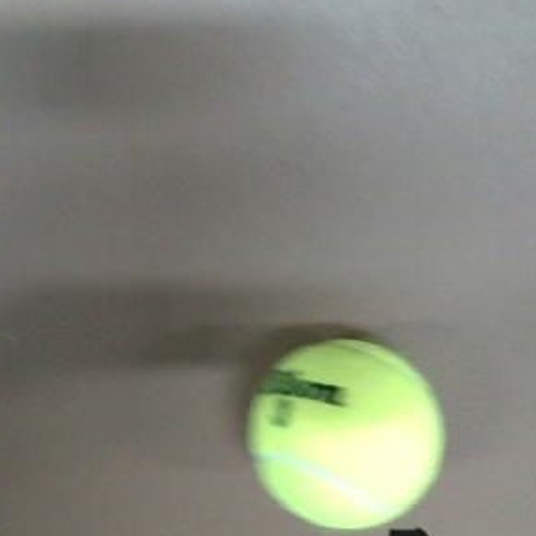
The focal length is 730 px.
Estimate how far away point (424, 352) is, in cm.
29.2
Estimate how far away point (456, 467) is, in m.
0.309
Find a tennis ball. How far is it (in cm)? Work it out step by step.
Location: (348, 432)
Endpoints: (345, 338), (345, 529)
Size in the image = 529 - 338 = 191 px
Real size ≈ 6.8 cm
Depth = focal length · real size / size in the image = 730 · 6.8 / 191 = 26.0 cm
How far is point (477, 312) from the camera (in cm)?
28.6
